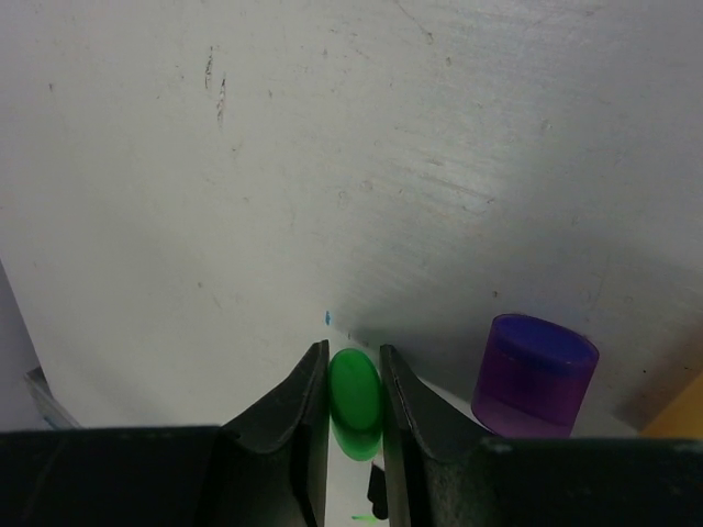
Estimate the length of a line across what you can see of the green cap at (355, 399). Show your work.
True span ≈ 3.3 cm
Edge pixels: (355, 349), (355, 459)
Apparent span = 459 - 349 = 110 px
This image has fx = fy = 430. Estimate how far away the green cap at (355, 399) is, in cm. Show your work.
Depth = focal length · true span / apparent span = 430 · 3.3 / 110 = 12.9 cm
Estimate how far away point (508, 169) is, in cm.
10.3
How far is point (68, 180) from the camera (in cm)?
24.5
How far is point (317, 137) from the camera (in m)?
0.132
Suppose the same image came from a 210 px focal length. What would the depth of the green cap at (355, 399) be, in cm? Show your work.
Depth = focal length · true span / apparent span = 210 · 3.3 / 110 = 6.3 cm
